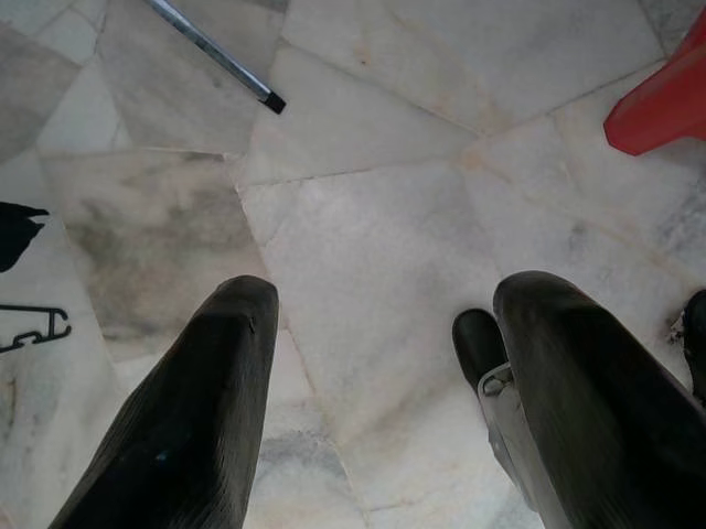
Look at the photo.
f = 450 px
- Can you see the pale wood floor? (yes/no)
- no
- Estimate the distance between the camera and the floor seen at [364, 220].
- It's 26.0 inches away.
